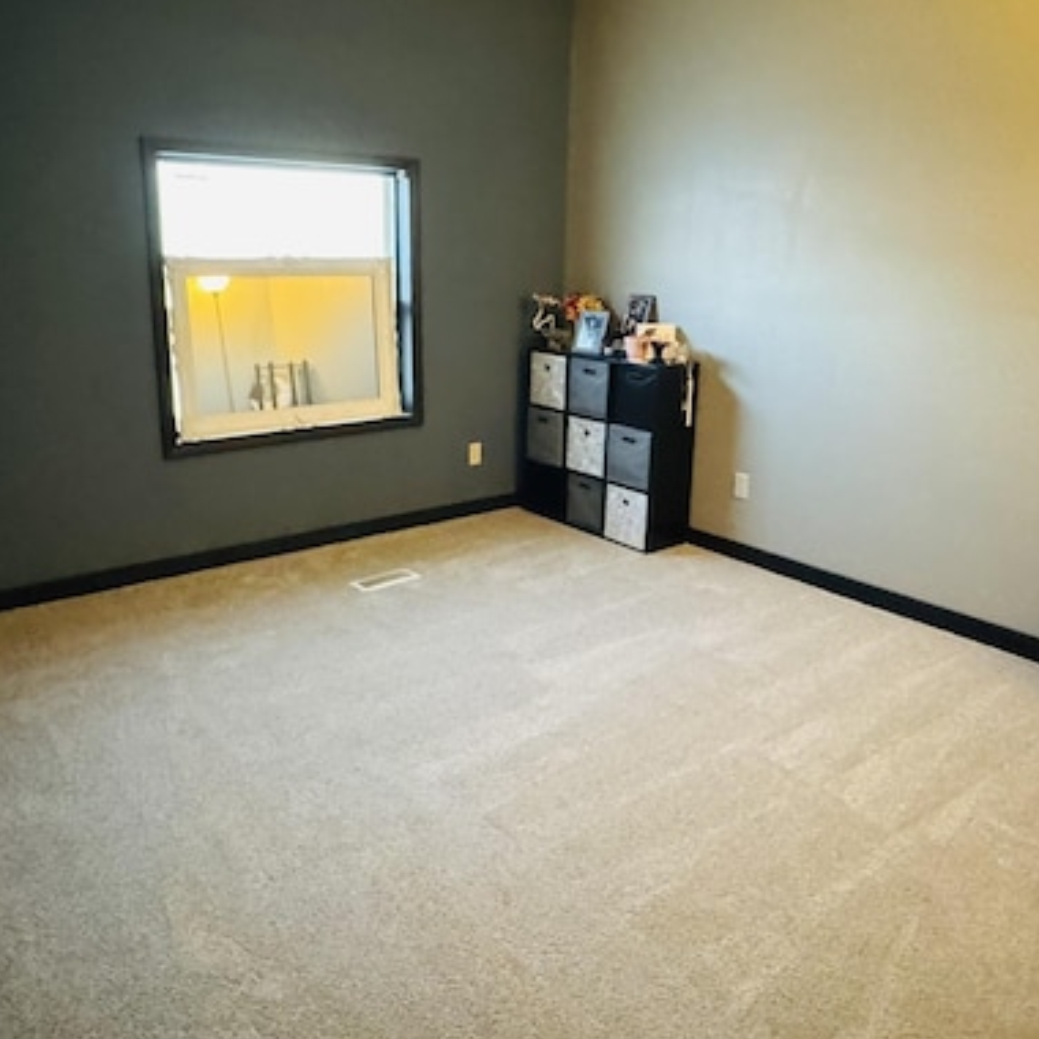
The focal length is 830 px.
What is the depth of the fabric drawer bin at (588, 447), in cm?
403.5
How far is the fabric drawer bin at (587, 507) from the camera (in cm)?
408.2
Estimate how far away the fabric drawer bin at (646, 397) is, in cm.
373.2
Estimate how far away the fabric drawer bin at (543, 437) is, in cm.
427.3
